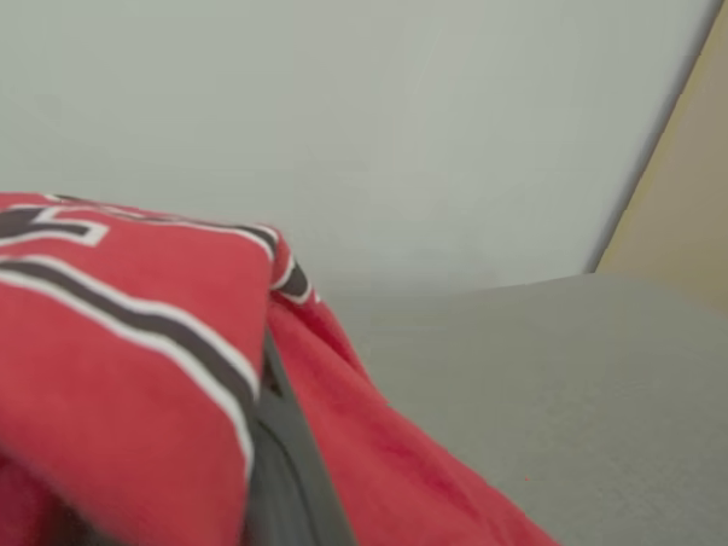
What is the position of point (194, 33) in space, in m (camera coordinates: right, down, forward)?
(-0.159, -0.230, 0.538)

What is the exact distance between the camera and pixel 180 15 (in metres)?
0.522

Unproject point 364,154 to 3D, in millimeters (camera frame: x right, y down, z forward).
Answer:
(-2, -143, 728)

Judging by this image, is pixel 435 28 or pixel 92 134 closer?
pixel 92 134

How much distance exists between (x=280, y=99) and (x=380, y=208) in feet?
0.707

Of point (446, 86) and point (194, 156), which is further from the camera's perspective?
point (446, 86)

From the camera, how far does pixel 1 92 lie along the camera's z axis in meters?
0.453

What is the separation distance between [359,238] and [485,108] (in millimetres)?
233

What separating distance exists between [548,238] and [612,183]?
0.146 meters

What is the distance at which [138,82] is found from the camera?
524 millimetres

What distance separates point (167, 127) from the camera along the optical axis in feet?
1.844

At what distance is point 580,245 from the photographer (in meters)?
1.113

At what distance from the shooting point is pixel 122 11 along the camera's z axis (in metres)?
0.488

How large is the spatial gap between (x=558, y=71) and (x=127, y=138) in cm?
59.6

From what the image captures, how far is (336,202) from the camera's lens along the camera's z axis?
2.413ft

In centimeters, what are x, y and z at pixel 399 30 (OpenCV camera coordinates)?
(3.6, -26.9, 67.8)

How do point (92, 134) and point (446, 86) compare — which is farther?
point (446, 86)

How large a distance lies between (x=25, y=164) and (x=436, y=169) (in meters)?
0.515

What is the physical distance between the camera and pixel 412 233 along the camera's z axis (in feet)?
2.769

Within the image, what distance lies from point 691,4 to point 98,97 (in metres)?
0.879

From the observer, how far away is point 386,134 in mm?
735
